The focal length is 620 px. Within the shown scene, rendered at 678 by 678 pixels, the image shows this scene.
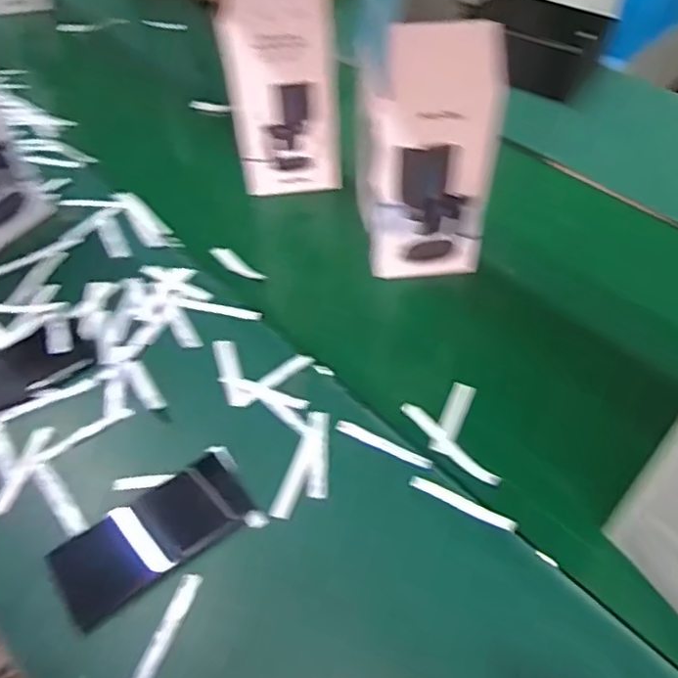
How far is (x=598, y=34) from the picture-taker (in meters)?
1.046

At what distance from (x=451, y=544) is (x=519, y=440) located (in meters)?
0.235

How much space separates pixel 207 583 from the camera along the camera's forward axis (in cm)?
52.5

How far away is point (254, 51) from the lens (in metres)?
0.745

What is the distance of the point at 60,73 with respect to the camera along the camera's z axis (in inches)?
61.14

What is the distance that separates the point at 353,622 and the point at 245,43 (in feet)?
2.121

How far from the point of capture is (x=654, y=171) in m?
0.960

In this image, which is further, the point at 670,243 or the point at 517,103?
the point at 517,103

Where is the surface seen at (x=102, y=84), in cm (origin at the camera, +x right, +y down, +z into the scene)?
(-62.2, -67.6, 167.0)

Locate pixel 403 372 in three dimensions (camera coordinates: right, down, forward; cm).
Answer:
(8.9, 4.4, 83.0)

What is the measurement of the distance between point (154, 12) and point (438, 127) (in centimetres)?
155.4

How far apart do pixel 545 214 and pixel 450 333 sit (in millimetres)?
192

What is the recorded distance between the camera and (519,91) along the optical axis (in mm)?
1045

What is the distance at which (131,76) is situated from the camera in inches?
67.90

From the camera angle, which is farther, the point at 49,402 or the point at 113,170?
the point at 113,170

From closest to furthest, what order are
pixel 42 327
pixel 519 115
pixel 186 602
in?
pixel 186 602 → pixel 42 327 → pixel 519 115

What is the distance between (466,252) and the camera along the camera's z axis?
2.396 ft

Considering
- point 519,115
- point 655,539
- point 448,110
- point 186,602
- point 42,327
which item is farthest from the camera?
point 519,115

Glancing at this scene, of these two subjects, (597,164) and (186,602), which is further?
(597,164)

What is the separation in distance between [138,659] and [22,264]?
19.75 inches

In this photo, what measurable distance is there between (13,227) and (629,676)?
2.734ft

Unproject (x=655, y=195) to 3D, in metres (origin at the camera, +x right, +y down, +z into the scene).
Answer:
(0.515, -0.233, 0.962)

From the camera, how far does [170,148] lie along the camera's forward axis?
75.61 inches
